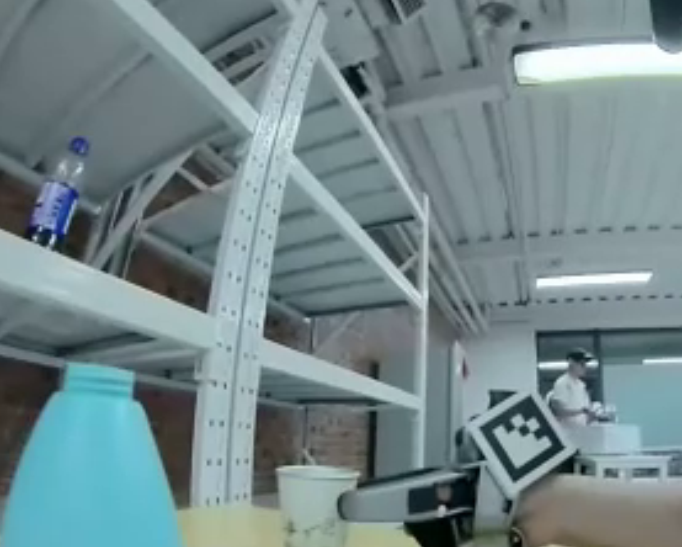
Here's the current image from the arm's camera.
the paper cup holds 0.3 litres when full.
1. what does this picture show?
a low, tilted view of an indoor workspace with tall metal shelving, a few containers up close and a person working in the background.
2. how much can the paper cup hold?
0.3 litres
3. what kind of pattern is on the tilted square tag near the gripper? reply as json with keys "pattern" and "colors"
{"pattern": "blocky square fiducial marker", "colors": ["black", "white"]}
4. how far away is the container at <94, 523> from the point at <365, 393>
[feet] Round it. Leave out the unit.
3
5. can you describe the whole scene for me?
it's a large indoor room with a ribbed ceiling, bright strip lights and big pale metal shelves in front of a brick wall. a turquoise bottle-shaped container and a paper cup are up close on a yellowish surface, and a bottle with a blue cap sits on a shelf. on the right there's a square marker tag by some dark equipment, with a person in a cap and a light top further back.
